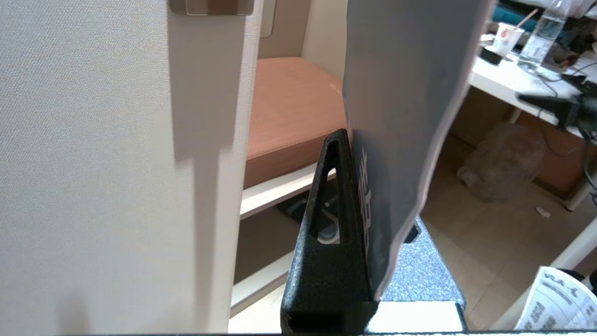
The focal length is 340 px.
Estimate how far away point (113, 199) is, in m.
0.342
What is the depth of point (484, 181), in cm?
168.9
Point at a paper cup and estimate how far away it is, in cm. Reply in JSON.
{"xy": [509, 35], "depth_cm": 101.9}
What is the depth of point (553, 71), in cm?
102.1
